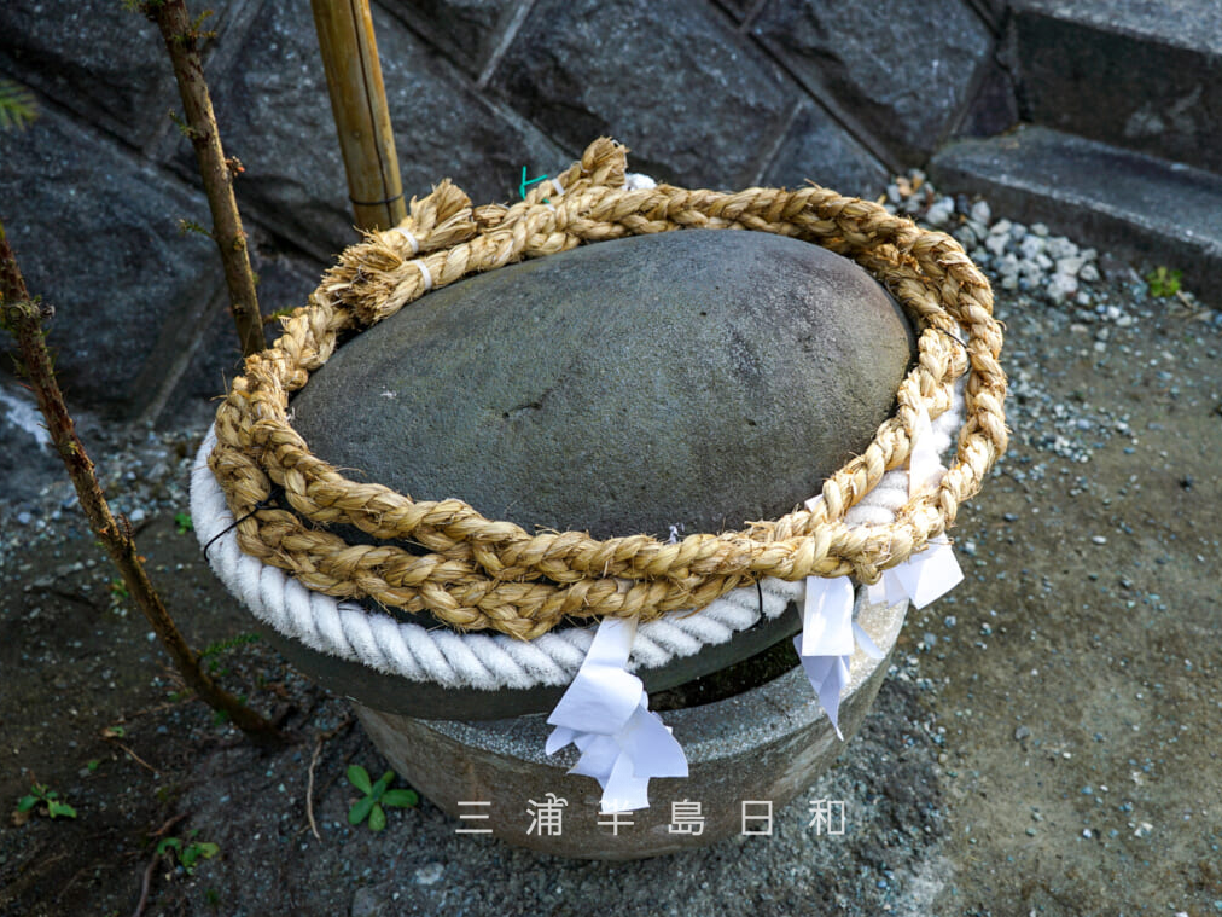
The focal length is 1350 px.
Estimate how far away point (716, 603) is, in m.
1.034
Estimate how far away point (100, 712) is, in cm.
158.7
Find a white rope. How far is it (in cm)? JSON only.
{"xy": [492, 653], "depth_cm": 101.2}
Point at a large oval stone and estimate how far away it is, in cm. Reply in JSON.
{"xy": [622, 383], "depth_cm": 108.9}
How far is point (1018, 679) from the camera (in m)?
1.617
